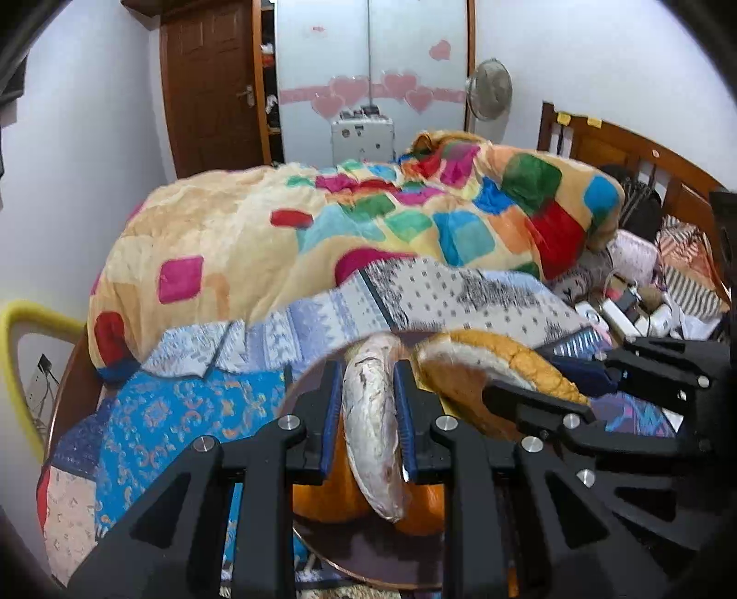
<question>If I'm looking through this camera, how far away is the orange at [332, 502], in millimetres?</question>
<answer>106 mm.</answer>
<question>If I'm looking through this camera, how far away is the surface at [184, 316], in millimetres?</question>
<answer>362 mm.</answer>
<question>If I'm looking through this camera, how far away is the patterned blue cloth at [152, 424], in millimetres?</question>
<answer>172 mm.</answer>
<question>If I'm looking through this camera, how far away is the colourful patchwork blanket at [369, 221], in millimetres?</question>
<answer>524 mm.</answer>
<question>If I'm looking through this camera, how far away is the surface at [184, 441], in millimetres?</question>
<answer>166 mm.</answer>
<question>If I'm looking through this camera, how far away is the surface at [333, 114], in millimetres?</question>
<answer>1588 mm.</answer>
